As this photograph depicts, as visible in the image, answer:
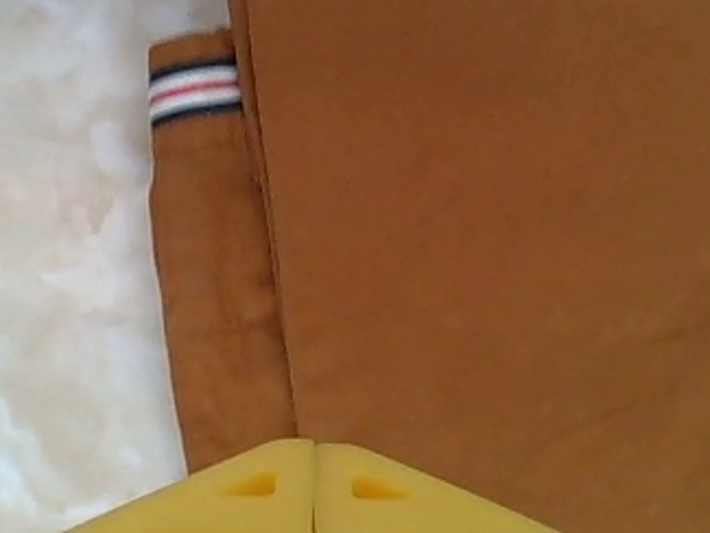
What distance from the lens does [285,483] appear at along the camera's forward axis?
8.3cm

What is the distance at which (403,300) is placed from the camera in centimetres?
27.8

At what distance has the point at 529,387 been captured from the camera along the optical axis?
27.8cm

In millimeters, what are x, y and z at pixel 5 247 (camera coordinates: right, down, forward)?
(-121, -6, 293)

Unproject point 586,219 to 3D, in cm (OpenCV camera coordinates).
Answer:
(7.8, -1.6, 29.4)

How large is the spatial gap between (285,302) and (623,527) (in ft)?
0.41

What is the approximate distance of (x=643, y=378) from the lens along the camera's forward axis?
0.28m

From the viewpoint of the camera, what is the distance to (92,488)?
0.929ft

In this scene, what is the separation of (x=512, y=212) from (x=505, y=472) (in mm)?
83

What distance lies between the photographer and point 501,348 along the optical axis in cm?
28.0

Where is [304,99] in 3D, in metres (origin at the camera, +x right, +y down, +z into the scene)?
(-0.016, -0.055, 0.276)

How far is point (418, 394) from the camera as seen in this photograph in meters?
0.27

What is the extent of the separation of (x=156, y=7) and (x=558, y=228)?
16.9 centimetres

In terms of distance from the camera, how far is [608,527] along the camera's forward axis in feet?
0.90

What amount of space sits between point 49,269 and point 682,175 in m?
0.22

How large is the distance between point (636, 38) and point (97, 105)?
0.642 ft

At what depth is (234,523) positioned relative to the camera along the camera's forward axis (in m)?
0.07

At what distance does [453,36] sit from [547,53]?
3.5 cm
